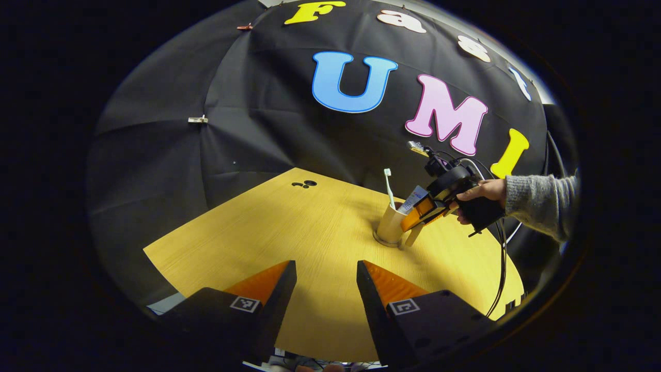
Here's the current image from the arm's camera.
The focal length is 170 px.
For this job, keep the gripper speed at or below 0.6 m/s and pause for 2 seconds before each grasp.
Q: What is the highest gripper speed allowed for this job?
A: The highest gripper speed allowed is 0.6 m/s.
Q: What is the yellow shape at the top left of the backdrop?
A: It is a letter F.
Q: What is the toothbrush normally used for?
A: It is normally used for cleaning teeth.
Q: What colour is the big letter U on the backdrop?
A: The letter U is blue.
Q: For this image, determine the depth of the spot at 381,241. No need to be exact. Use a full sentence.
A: In camera coordinates, the spot at 381,241 has a depth of 399 millimeters.
